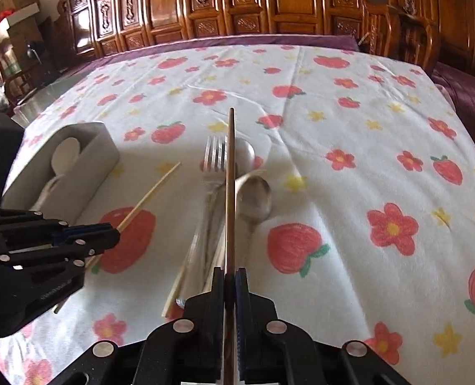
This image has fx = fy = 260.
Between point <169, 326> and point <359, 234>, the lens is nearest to point <169, 326>.
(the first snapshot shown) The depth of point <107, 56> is 1345 millimetres.
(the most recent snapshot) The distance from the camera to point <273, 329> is 75 millimetres.
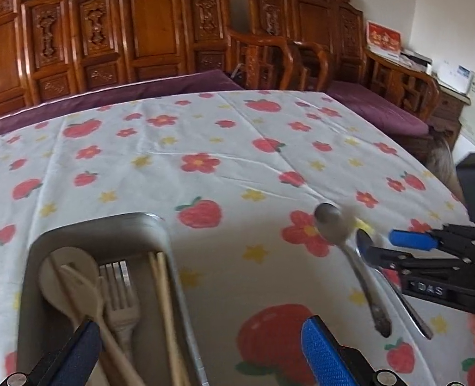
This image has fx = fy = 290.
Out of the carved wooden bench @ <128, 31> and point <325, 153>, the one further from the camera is the carved wooden bench @ <128, 31>.
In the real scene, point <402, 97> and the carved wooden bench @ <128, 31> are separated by 1310 millimetres, point to point.
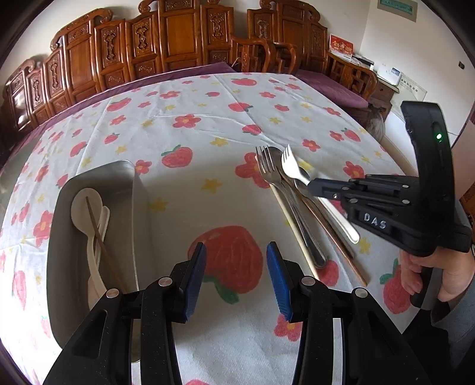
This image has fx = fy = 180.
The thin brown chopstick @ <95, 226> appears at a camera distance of 170 millimetres.
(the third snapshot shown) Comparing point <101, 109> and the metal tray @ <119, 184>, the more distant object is point <101, 109>.
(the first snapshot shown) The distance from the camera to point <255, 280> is 191 millimetres.
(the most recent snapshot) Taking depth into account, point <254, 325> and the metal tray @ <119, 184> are 230 millimetres apart.
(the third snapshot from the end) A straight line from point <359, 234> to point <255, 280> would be 99 millimetres long.
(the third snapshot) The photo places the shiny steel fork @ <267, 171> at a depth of 245 millimetres.
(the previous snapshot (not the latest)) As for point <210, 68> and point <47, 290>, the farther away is point <210, 68>.
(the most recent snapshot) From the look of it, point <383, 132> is 1235 millimetres from the camera.
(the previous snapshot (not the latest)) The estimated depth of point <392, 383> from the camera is 64 millimetres.
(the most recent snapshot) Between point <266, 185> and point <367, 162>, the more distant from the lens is point <367, 162>.
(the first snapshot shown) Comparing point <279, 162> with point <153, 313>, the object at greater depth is point <279, 162>.
